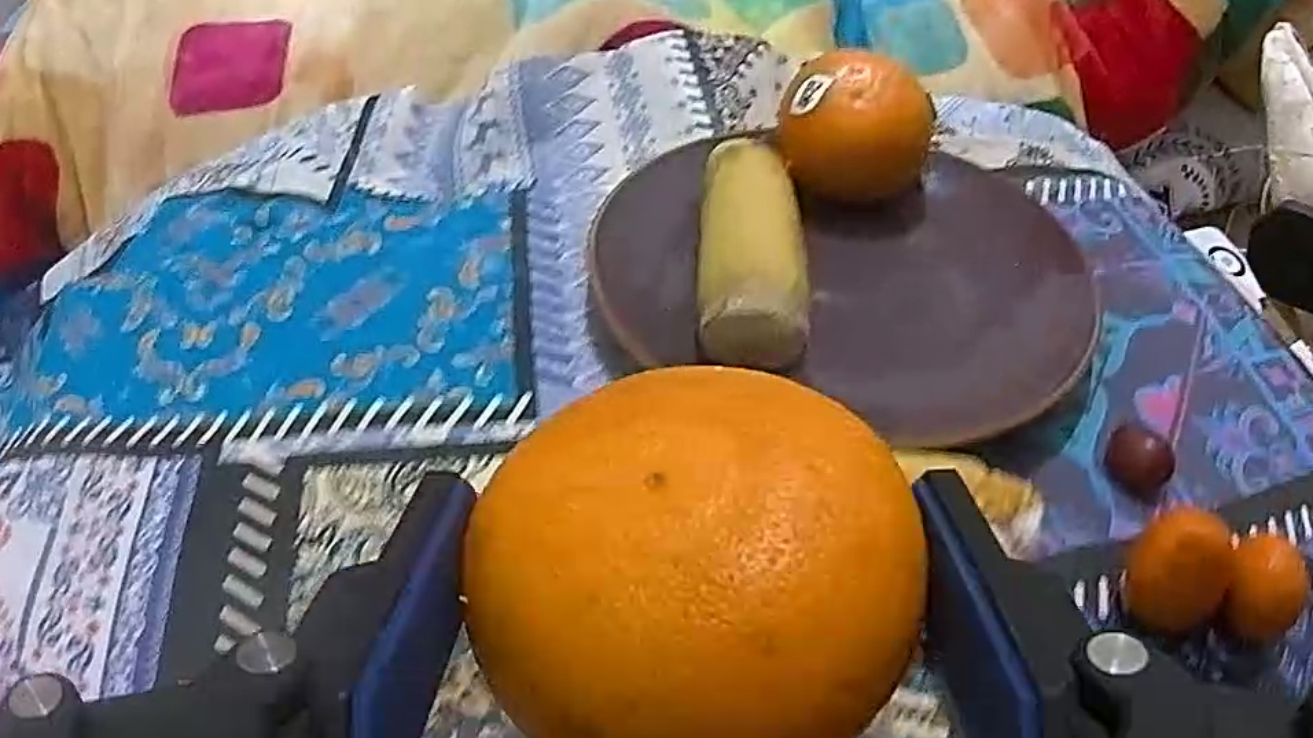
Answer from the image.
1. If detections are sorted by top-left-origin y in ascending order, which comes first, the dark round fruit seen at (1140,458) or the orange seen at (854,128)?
the orange
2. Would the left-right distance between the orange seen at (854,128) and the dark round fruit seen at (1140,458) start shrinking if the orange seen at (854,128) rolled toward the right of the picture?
yes
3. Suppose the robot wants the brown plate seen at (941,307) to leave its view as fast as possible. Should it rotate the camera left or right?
left
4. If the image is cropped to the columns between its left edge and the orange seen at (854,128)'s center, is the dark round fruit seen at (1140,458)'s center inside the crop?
no
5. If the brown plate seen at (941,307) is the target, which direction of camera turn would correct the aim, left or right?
right
